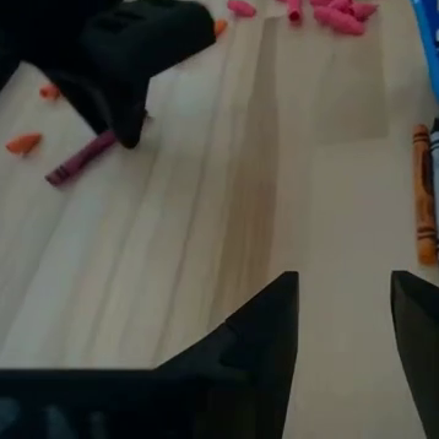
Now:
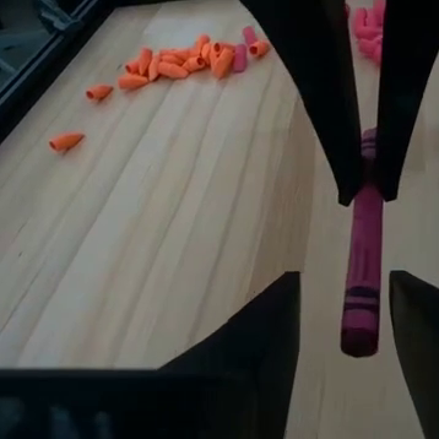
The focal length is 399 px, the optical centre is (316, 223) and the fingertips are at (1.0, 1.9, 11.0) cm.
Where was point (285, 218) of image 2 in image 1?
[250, 197]
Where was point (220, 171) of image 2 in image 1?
[182, 155]
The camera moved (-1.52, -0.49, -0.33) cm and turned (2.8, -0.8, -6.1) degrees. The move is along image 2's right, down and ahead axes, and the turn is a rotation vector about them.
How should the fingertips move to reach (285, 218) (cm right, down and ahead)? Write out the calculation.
Match in image 1: (250, 197)
Lens distortion: small
With the camera's turn undone = (250, 197) rotated by (-2.8, 0.8, 6.1) degrees = (258, 210)
Disparity in x = 258 - 285 = -27 px
Pixels from centre = 258 - 316 = -58 px
Depth = (focal length * move right - pixels from centre * move ahead) / disparity = (399 * (-1.52) - (-58) * (-0.33)) / (-27) = (-606.48 - 19.14) / (-27) = -625.62 / (-27) = 23.2 cm
Right of the camera = (x - centre x) * depth / focal length = (285 - 316) * 23.2 / 399 = -1.8 cm
Down from the camera = (y - centre y) * depth / focal length = (218 - 223) * 23.2 / 399 = -0.3 cm
Offset = (right, down, depth) - fingertips = (-1.8, -0.3, 23.2) - (1.0, 1.9, 11.0) = (-2.8, -2.2, 12.2) cm
Between the fingers? no
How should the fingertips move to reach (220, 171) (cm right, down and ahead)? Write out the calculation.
Match in image 1: (182, 155)
Lens distortion: small
With the camera's turn undone = (182, 155) rotated by (-2.8, 0.8, 6.1) degrees = (196, 162)
Disparity in x = 196 - 220 = -24 px
Pixels from centre = 196 - 316 = -120 px
Depth = (focal length * move right - pixels from centre * move ahead) / disparity = (399 * (-1.52) - (-120) * (-0.33)) / (-24) = (-606.48 - 39.6) / (-24) = -646.08 / (-24) = 26.9 cm
Right of the camera = (x - centre x) * depth / focal length = (220 - 316) * 26.9 / 399 = -6.5 cm
Down from the camera = (y - centre y) * depth / focal length = (171 - 223) * 26.9 / 399 = -3.5 cm
Offset = (right, down, depth) - fingertips = (-6.5, -3.5, 26.9) - (1.0, 1.9, 11.0) = (-7.5, -5.4, 15.9) cm
Between the fingers? no
